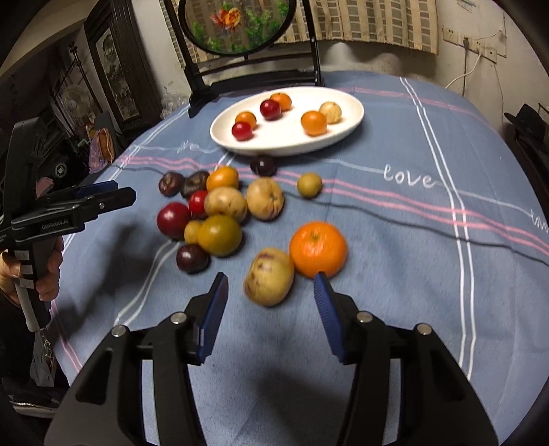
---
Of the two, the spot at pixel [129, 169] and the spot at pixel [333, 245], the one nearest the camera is the spot at pixel [333, 245].
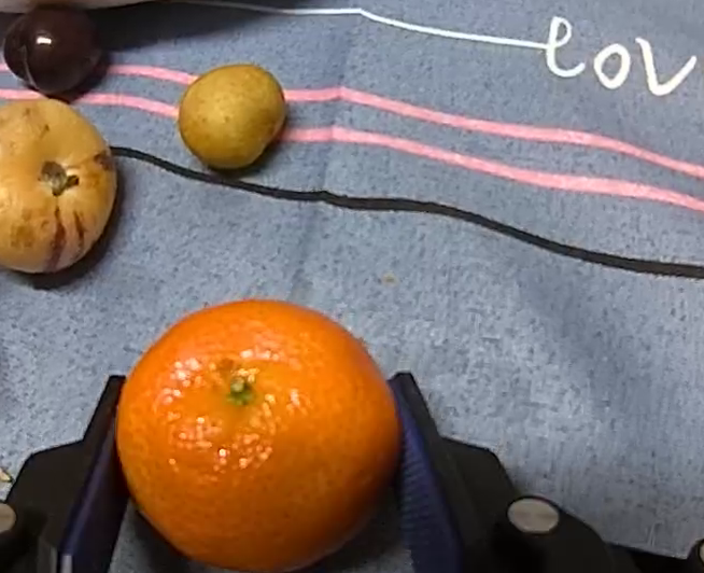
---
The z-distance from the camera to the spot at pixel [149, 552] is 11.5 centimetres.
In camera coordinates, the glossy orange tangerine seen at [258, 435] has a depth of 9.1 centimetres.
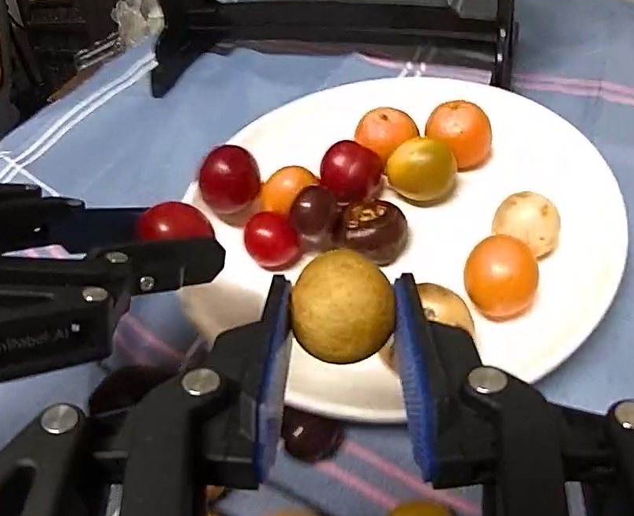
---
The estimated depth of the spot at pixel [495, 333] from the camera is 22.7 centimetres.
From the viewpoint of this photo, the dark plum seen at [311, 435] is 20.3 centimetres away.
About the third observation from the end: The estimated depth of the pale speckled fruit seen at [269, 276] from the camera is 13.9 centimetres.
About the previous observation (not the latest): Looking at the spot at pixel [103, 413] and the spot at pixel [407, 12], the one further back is the spot at pixel [407, 12].
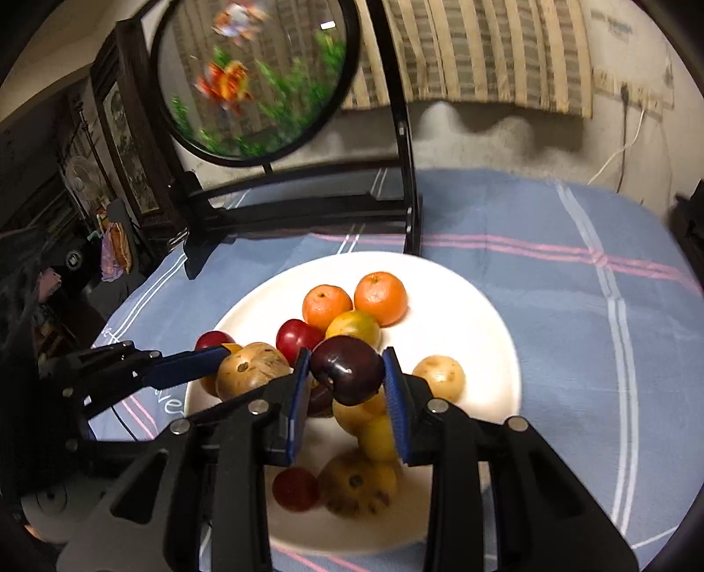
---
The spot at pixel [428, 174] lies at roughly 42.4 centimetres from the camera.
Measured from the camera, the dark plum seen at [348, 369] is 10.6 centimetres away.
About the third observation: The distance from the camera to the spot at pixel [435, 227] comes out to 28.2 centimetres.
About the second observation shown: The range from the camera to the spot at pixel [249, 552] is 9.4 centimetres.
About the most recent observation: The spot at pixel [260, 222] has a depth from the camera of 37.2 centimetres.
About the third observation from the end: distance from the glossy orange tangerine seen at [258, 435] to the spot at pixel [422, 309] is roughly 5.7 centimetres
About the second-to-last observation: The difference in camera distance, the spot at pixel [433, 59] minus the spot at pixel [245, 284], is 13.8 centimetres.
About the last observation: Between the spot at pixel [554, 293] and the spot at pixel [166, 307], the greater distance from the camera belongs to the spot at pixel [166, 307].
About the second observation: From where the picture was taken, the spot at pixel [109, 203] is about 14.8 centimetres away.
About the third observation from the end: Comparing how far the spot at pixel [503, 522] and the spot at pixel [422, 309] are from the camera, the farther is the spot at pixel [422, 309].
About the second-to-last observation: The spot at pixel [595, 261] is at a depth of 21.9 centimetres.
